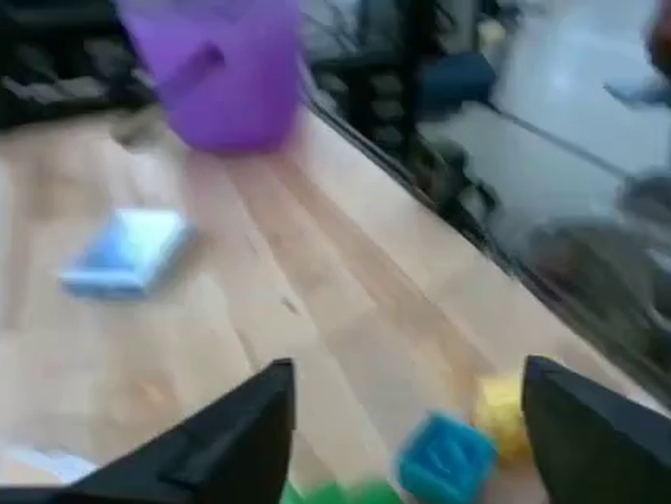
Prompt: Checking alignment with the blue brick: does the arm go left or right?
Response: For alignment with the blue brick, the direction of travel is right.

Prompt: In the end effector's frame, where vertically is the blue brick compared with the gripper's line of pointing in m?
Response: In the gripper's frame, the blue brick sits relative to its pointing line, up or down, at 0.090 m down.

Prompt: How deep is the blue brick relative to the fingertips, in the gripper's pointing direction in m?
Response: Ignoring sideways offset, the blue brick is ahead of the fingertips along the gripper's pointing direction by 0.090 m.

